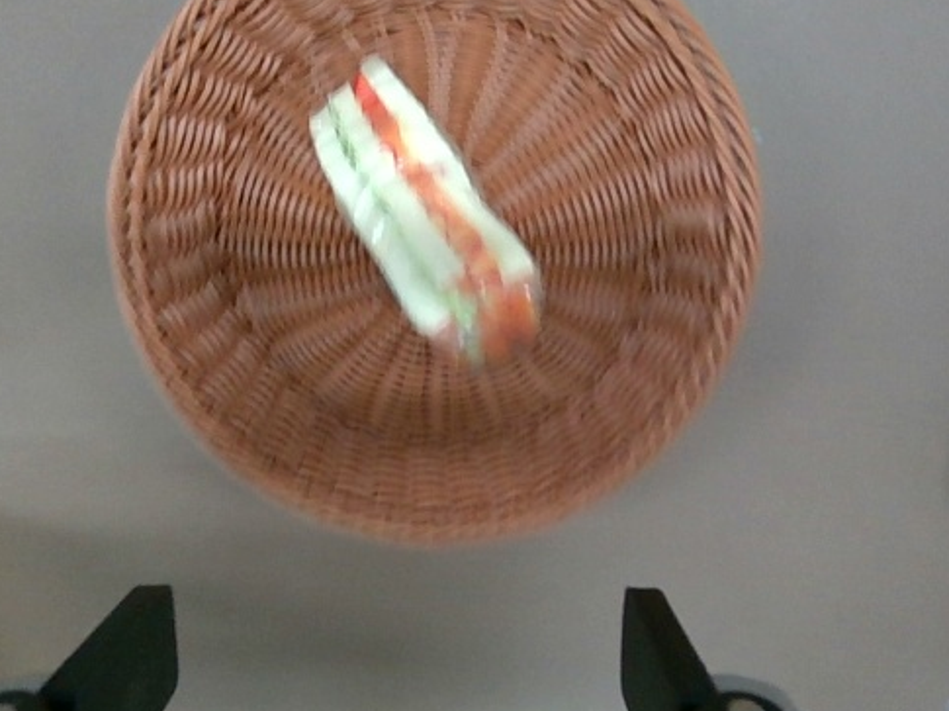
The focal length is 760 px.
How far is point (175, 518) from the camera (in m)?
0.447
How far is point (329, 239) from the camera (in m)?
0.379
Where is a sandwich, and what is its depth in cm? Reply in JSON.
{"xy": [427, 210], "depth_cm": 28.8}
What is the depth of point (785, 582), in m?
0.459
